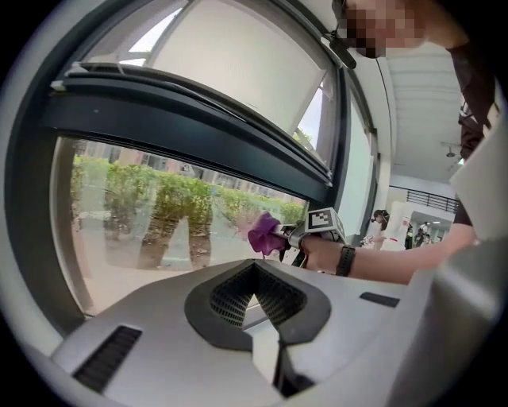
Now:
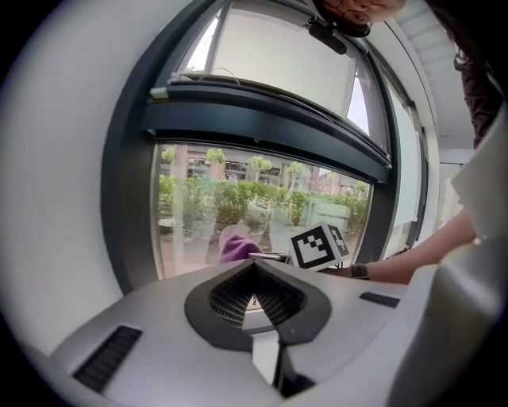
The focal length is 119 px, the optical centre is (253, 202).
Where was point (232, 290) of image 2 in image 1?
on the gripper
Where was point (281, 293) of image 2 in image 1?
on the gripper
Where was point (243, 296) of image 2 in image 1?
on the gripper
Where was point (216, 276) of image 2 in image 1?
on the gripper
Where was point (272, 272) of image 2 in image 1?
on the gripper
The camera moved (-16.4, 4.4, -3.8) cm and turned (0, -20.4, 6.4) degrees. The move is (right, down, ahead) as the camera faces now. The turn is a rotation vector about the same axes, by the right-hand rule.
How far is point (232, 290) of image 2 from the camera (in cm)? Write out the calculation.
Match in image 1: it moves with the camera, so can't triangulate
Depth by eye ~ 7.4 cm
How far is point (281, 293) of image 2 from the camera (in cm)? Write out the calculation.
Match in image 1: it moves with the camera, so can't triangulate
Depth by eye ~ 7.0 cm
